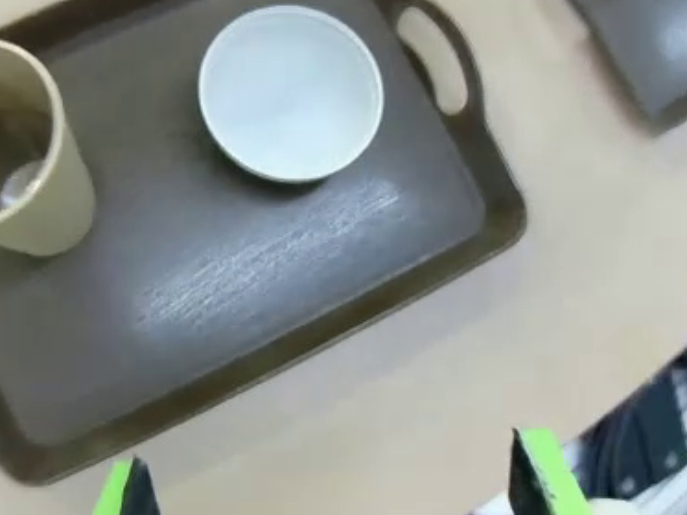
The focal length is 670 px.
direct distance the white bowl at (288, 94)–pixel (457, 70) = 13.3 centimeters
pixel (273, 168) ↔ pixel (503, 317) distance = 19.4 centimeters
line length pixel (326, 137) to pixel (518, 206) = 14.4 centimeters
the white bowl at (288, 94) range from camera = 43.6 centimeters
